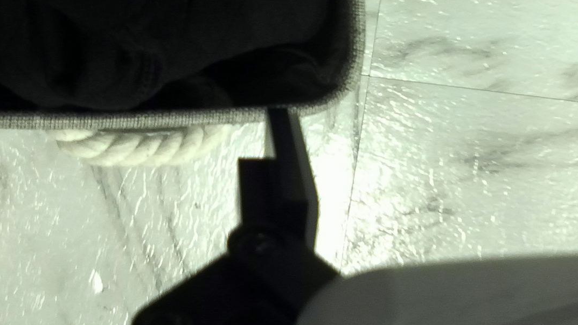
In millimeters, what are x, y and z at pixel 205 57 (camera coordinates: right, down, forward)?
(-35, -44, 239)

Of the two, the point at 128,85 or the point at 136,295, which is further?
the point at 136,295

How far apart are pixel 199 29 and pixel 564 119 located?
13.56 inches

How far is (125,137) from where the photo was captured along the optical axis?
265 mm

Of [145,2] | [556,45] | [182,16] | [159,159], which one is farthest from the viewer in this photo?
[556,45]

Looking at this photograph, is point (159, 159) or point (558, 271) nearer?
point (558, 271)

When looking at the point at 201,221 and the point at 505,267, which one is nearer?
the point at 505,267

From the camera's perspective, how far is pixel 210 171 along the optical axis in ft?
1.25

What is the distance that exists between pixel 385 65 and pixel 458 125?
0.07 meters

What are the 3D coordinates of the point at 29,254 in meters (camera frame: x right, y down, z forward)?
(-0.161, 0.058, 0.348)

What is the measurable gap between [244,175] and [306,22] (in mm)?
153

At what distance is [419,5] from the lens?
41.2cm

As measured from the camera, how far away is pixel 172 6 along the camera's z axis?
0.21 m

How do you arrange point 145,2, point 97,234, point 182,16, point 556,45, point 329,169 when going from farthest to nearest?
point 556,45 > point 329,169 > point 97,234 > point 182,16 > point 145,2

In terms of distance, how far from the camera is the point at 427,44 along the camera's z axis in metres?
0.42

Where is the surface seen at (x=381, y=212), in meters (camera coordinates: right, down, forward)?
(0.065, 0.036, 0.432)

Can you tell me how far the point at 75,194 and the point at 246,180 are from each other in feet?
0.84

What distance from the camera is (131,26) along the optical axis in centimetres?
18.7

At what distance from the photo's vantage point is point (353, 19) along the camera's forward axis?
266mm

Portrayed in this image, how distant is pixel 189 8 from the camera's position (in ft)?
0.74

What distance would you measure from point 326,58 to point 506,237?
0.891 ft

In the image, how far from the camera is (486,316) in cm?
7.4

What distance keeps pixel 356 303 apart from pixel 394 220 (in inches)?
14.51
